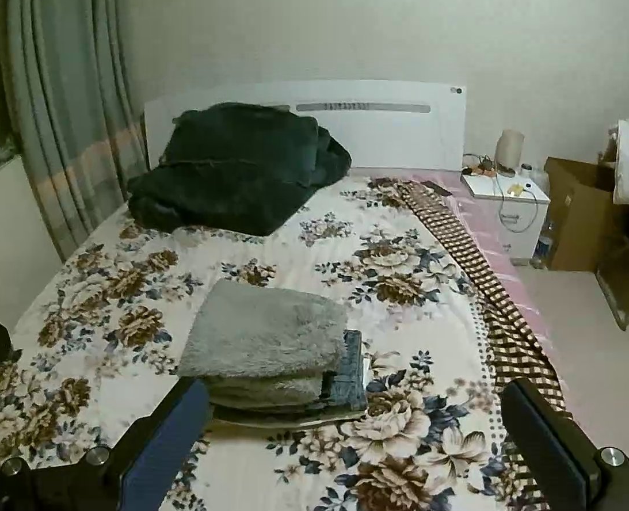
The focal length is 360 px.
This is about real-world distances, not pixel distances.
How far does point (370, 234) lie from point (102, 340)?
1020 millimetres

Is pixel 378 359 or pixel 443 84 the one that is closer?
pixel 378 359

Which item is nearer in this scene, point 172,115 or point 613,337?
point 613,337

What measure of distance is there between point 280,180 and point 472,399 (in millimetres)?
1147

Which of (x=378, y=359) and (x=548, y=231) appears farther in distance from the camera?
(x=548, y=231)

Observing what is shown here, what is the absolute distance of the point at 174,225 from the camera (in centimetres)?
141.5

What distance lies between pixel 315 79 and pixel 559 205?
155.5cm

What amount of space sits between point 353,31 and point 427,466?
6.204 ft

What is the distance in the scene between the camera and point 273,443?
2.268 feet

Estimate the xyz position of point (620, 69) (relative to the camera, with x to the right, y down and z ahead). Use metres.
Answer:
(1.813, -1.212, 1.333)

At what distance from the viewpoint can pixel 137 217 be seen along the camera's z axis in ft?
4.98

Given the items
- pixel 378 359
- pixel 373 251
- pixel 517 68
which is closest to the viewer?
pixel 378 359

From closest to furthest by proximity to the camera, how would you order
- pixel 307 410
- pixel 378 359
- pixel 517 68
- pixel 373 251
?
pixel 307 410
pixel 378 359
pixel 373 251
pixel 517 68

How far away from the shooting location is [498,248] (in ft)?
4.00

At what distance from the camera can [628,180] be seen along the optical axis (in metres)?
1.22

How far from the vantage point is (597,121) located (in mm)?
1574

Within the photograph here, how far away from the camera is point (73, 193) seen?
1486 millimetres

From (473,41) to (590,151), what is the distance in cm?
105.8

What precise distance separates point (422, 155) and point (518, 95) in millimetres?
693

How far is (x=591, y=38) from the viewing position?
129.4 centimetres

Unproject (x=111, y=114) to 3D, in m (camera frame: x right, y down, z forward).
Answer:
(-1.187, -0.822, 1.691)

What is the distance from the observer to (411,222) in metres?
1.39

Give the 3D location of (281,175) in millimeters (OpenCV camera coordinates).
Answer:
(-148, -352, 1537)
